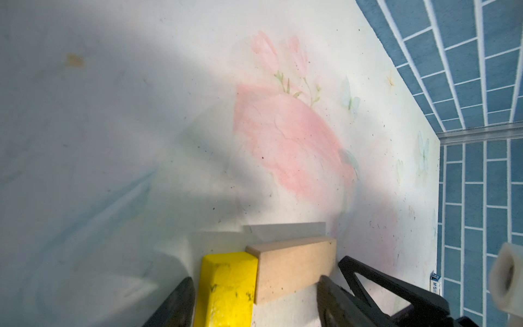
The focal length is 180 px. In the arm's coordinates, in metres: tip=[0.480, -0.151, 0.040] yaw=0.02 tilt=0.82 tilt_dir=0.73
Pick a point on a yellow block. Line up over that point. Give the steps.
Yellow block: at (226, 289)
Spot straight below the gripper: (243, 271)
Gap right in the picture ~ -0.010 m
Gap up in the picture ~ -0.006 m
Picture right, in the arm's axes = (cos(yaw), sin(yaw)) = (cos(0.02), sin(0.02)) = (1.000, 0.020)
Picture up, in the arm's axes = (-sin(yaw), cos(yaw)) = (-0.020, 1.000)
Move = gap right * picture right + gap up * picture up = -0.010 * (1.000, 0.020) + (-0.006) * (-0.020, 1.000) = (-0.010, -0.006) m
Target = tip + move = (0.480, -0.151) + (-0.010, -0.006) = (0.470, -0.157) m
Distance to move = sqrt((-0.010)**2 + (-0.006)**2) = 0.012 m
Lined up already (within 0.02 m)? 0.012 < 0.02, so yes
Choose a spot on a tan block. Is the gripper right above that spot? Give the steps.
Tan block: at (294, 266)
Spot straight below the gripper: (243, 271)
Gap right in the picture ~ 0.043 m
Gap up in the picture ~ -0.008 m, after correcting for the viewing angle (in raw pixels, the point is above the landing spot)
Picture right, in the arm's axes = (cos(yaw), sin(yaw)) = (cos(0.02), sin(0.02)) = (1.000, 0.020)
Picture up, in the arm's axes = (-sin(yaw), cos(yaw)) = (-0.020, 1.000)
Move = gap right * picture right + gap up * picture up = 0.043 * (1.000, 0.020) + (-0.008) * (-0.020, 1.000) = (0.043, -0.007) m
Target = tip + move = (0.480, -0.151) + (0.043, -0.007) = (0.523, -0.158) m
Distance to move = sqrt(0.043**2 + (-0.007)**2) = 0.044 m
Lined up (within 0.02 m)? 0.044 >= 0.02, so no
